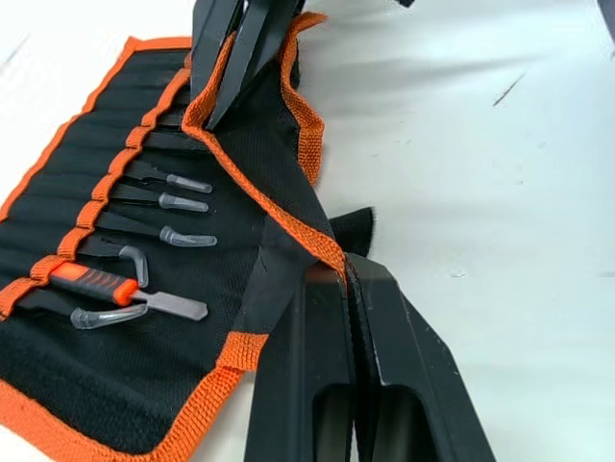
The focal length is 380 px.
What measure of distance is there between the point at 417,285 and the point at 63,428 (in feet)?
0.417

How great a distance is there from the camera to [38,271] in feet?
0.515

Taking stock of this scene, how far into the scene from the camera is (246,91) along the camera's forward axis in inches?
5.96

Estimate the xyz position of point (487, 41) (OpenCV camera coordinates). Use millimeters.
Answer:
(94, -99, 197)

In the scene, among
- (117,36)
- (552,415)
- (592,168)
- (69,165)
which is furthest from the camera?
(117,36)

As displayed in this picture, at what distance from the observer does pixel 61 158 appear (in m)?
0.208

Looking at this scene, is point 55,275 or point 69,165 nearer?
point 55,275

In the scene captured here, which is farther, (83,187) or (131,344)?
(83,187)

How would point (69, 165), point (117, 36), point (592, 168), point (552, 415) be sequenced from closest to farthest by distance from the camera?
1. point (552, 415)
2. point (592, 168)
3. point (69, 165)
4. point (117, 36)

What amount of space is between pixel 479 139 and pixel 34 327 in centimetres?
19.9

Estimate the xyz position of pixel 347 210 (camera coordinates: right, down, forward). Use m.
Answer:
(0.017, -0.008, 0.162)

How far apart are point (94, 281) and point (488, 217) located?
0.156 m

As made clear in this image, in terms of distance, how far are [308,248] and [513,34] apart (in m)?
0.181

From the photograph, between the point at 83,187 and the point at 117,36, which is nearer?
the point at 83,187

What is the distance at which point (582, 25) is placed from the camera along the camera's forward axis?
0.608 ft

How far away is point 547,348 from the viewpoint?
0.116 meters

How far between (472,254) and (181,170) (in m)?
0.129

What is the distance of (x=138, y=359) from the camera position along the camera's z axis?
13.0 cm

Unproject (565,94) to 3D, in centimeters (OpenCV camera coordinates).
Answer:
(11.5, -6.0, 16.7)

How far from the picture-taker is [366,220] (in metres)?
0.151

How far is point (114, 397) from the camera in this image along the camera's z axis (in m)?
0.123

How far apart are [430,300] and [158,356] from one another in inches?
3.81

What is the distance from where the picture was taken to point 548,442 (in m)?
0.105
